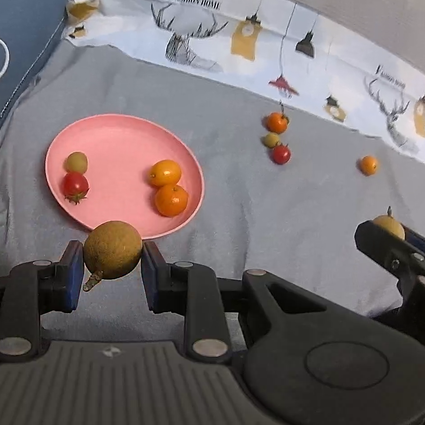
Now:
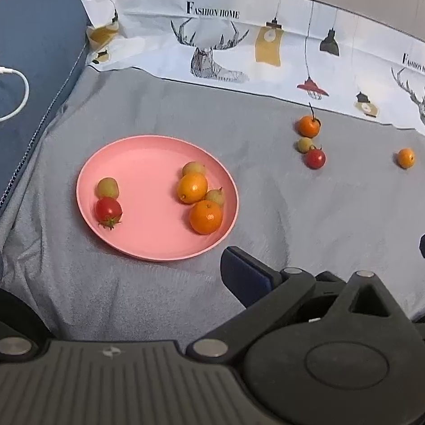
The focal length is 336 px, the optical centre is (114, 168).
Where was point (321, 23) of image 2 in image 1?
[300, 24]
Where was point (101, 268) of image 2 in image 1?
[66, 242]
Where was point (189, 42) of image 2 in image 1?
[167, 26]
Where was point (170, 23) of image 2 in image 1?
[150, 6]
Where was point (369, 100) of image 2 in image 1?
[338, 104]
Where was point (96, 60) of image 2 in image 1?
[72, 34]
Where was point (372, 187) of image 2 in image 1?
[333, 188]
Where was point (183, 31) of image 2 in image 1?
[162, 15]
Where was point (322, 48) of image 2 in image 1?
[298, 49]
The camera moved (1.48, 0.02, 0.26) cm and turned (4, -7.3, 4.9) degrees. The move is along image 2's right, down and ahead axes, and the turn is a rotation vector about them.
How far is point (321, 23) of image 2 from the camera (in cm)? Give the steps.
Match in image 1: (300, 24)
Lens distortion: too large to triangulate
Estimated depth: about 62.6 cm
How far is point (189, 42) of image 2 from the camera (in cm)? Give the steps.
Match in image 1: (167, 26)
Lens distortion: too large to triangulate
Estimated depth: about 69.7 cm
